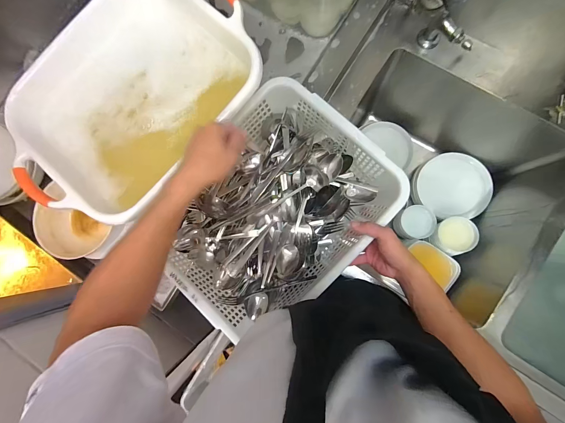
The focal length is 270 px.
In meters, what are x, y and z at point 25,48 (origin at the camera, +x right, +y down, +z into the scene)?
(-0.659, -0.420, 0.697)

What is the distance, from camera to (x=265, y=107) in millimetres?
549

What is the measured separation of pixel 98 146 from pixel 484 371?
742 millimetres

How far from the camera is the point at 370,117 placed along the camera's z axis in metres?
0.99

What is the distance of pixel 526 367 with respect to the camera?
22.09 inches

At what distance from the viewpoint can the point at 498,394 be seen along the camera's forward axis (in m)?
0.34

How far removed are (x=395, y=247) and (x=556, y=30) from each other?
1.944 feet

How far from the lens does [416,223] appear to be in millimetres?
884

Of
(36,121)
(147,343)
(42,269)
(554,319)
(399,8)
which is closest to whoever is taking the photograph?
(147,343)

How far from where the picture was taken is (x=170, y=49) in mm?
546

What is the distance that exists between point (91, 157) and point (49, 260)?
0.821 ft

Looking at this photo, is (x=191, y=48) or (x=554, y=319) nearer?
(x=191, y=48)

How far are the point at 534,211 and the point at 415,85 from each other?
1.642ft

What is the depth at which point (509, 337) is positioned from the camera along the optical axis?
0.85 m

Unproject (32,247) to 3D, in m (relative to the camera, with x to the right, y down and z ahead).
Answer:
(-0.559, 0.081, 0.607)

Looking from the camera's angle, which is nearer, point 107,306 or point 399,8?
point 107,306

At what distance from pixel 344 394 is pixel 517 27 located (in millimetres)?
798

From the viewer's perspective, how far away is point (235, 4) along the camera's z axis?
1.564 ft

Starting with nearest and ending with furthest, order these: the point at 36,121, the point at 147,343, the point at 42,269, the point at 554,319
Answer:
the point at 147,343, the point at 36,121, the point at 42,269, the point at 554,319

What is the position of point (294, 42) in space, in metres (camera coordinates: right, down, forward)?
(0.029, -0.415, 0.667)

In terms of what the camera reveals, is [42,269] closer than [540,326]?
Yes

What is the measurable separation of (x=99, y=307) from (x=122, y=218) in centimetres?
19.5

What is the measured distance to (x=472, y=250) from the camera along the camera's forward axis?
0.79m
